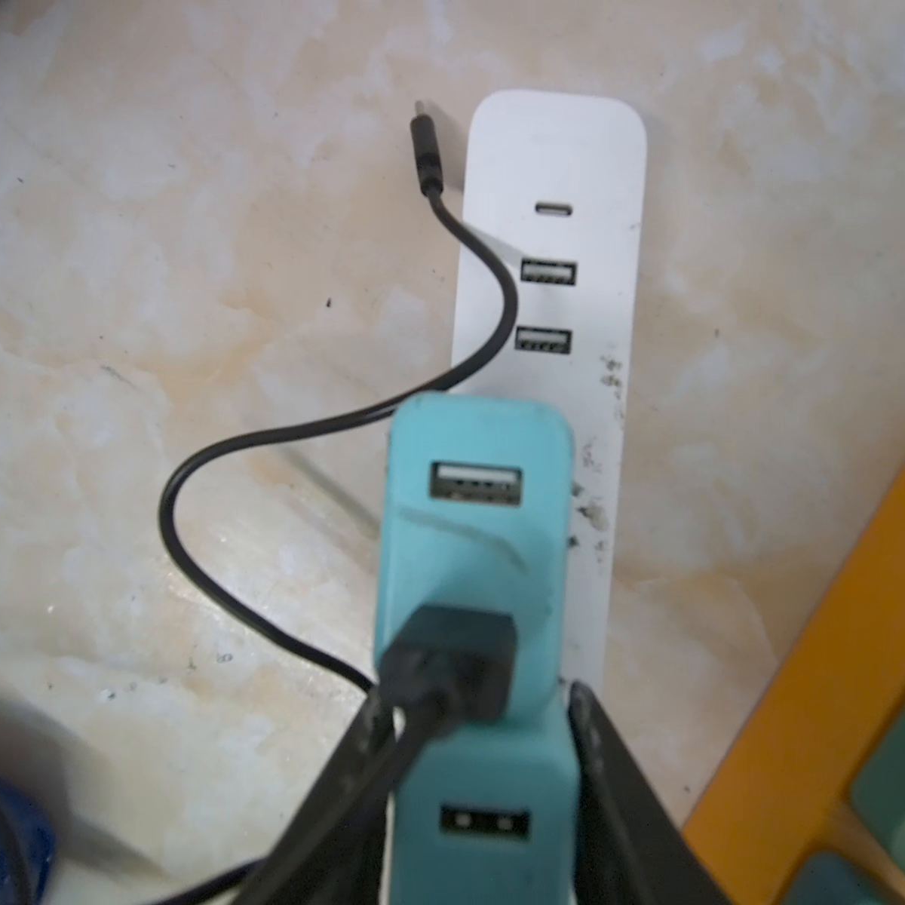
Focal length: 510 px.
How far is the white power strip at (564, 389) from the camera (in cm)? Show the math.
Real size ≈ 4.4 cm
Opposite edges: (467, 382), (627, 395)
Size in the image = √((627 - 467)² + (395 - 382)²) = 161 px
Distance = focal length · real size / size in the image = 510 · 4.4 / 161 = 13.9 cm
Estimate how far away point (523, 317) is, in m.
0.137
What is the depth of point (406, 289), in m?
0.137
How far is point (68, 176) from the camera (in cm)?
13.4
